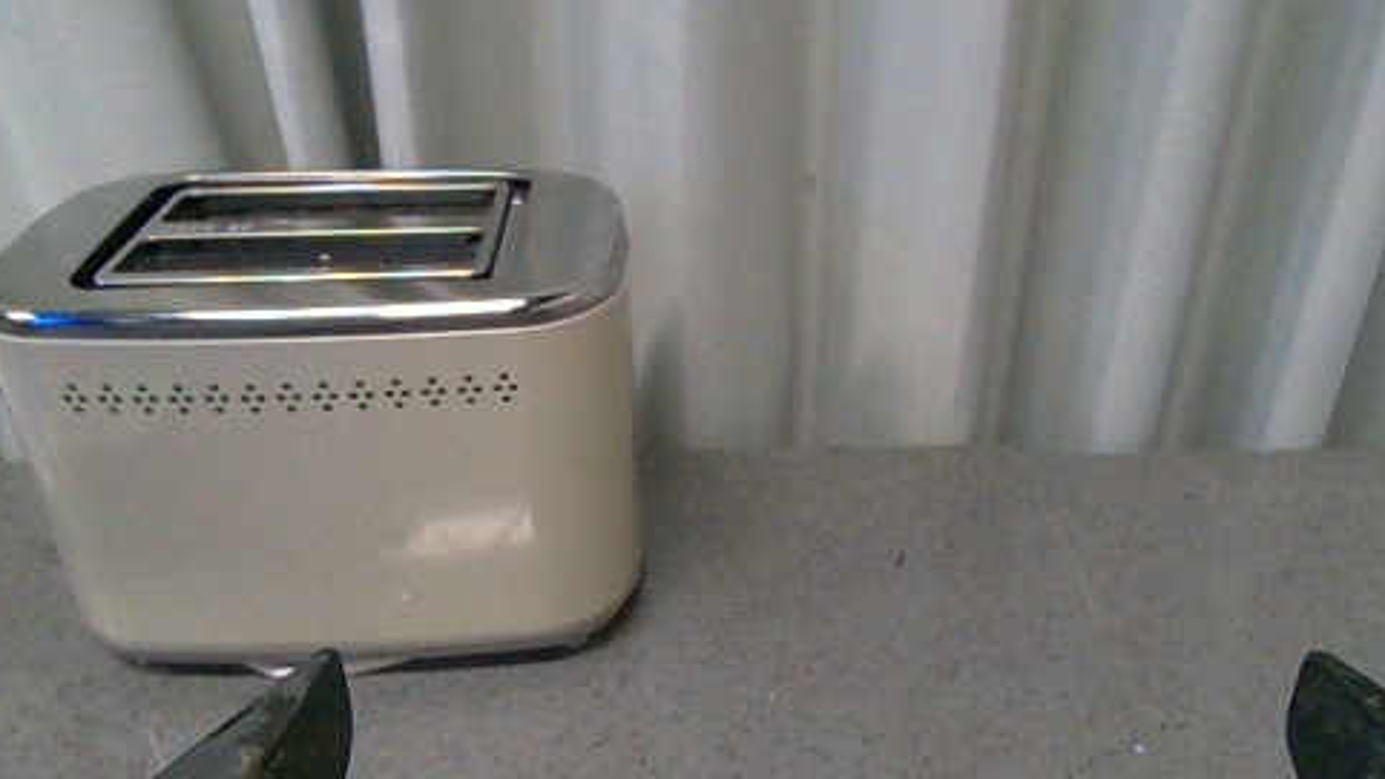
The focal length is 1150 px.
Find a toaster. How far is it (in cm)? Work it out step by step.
Position in the image: (320, 403)
Edges: (12, 421), (630, 421)
Apparent size = 630 - 12 = 618 px
Actual size ~ 23.9 cm
Distance = focal length * actual size / apparent size = 1150 * 23.9 / 618 = 44.5 cm
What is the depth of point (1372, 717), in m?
0.089
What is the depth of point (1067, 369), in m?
0.690
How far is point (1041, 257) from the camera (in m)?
0.661
